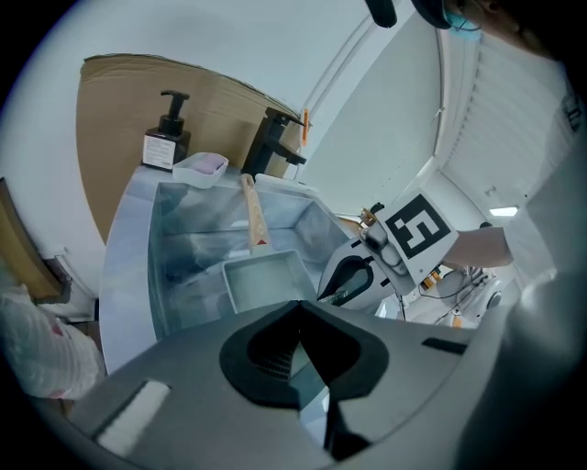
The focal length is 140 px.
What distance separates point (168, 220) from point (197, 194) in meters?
0.09

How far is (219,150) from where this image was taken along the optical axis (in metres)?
0.30

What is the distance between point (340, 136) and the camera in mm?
792

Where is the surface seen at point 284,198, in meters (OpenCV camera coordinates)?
(-0.030, -0.101, 0.382)

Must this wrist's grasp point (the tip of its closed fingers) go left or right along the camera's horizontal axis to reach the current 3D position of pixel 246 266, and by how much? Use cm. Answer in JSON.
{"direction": "left", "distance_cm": 10.0}

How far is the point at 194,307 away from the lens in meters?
0.19

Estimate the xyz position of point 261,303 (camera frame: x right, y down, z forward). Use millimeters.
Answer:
(-60, 124, 229)

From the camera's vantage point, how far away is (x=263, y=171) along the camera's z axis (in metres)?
0.33

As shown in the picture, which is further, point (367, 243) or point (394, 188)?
point (394, 188)

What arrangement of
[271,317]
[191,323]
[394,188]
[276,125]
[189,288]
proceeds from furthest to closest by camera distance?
[394,188]
[276,125]
[189,288]
[191,323]
[271,317]

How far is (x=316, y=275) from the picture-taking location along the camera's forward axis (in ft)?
1.30

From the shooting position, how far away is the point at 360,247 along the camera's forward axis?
0.617 feet

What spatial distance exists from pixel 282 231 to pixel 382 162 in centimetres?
156.5

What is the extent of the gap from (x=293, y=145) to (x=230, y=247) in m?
0.36

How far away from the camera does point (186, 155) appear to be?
0.739 ft

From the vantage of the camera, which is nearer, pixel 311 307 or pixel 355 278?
pixel 311 307

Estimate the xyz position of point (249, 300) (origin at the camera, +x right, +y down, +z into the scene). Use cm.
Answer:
(-8.0, 11.4, 21.9)

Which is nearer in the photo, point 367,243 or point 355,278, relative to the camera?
point 367,243

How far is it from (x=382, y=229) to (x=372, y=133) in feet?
4.02

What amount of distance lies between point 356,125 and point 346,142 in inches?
5.63

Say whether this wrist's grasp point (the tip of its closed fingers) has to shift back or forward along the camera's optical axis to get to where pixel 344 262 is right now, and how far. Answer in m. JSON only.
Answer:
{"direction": "forward", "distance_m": 0.086}

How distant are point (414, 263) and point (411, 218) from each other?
47mm

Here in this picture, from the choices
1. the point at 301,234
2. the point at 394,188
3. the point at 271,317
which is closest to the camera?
the point at 271,317

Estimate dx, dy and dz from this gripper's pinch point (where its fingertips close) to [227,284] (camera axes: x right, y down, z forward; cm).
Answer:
(-10.6, 1.9, 7.4)

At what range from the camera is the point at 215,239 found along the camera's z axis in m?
0.31

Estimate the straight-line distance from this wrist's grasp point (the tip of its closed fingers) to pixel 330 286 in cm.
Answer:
10.0

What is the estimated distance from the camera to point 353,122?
73.9 centimetres
